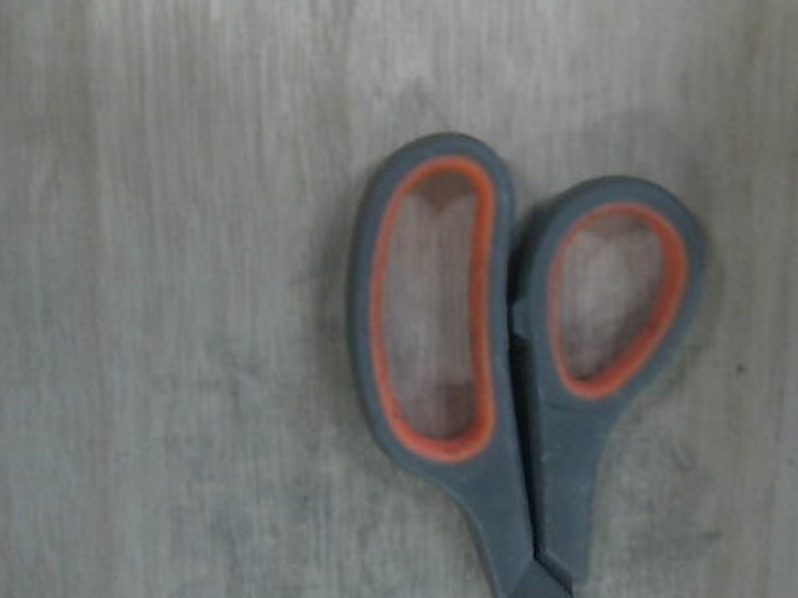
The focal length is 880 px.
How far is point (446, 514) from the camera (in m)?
0.204
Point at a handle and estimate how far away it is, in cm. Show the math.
Pixel: (474, 463)
Endpoints: (355, 373), (506, 364)
Size in pixels = sqrt((506 - 355)^2 + (373 - 364)^2) = 151 px
Real size ≈ 3.2 cm
Distance from the camera = focal length * real size / size in pixels = 880 * 3.2 / 151 = 18.6 cm
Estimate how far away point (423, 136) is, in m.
0.180
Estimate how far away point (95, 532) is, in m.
0.192
